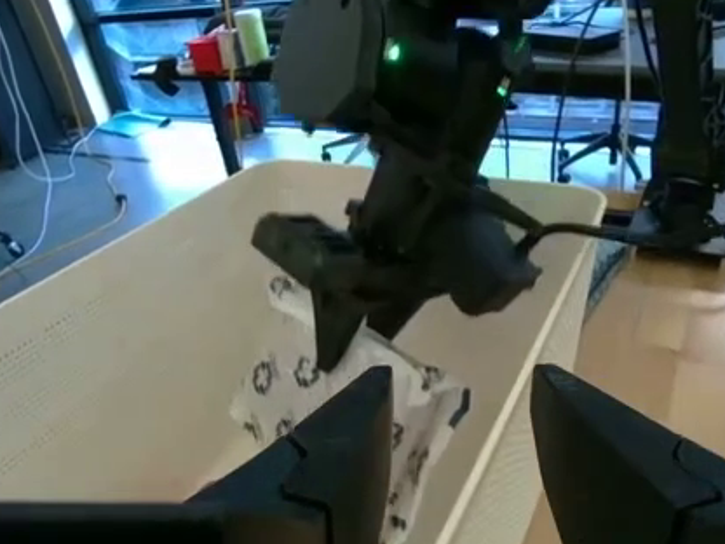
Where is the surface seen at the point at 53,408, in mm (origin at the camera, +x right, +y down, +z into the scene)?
(-192, 86, 358)

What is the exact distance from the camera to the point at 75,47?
4.46 m

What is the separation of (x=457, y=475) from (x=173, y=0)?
15.165ft

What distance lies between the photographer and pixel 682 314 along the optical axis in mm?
589

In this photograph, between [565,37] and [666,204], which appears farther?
[565,37]

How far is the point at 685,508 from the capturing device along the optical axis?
0.05 metres

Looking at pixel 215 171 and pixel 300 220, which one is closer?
pixel 300 220

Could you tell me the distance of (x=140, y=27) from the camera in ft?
14.68

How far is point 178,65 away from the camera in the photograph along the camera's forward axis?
2.65 metres

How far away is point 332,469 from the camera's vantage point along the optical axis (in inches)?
2.54

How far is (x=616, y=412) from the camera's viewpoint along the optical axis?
0.259ft

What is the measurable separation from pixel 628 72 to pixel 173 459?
0.92 m

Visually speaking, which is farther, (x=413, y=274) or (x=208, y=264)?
(x=208, y=264)

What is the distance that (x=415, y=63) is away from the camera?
0.843 ft

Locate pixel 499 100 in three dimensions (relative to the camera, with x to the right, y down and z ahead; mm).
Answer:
(72, -89, 293)

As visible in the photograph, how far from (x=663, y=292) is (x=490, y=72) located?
0.46 meters

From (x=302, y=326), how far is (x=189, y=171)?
3691mm
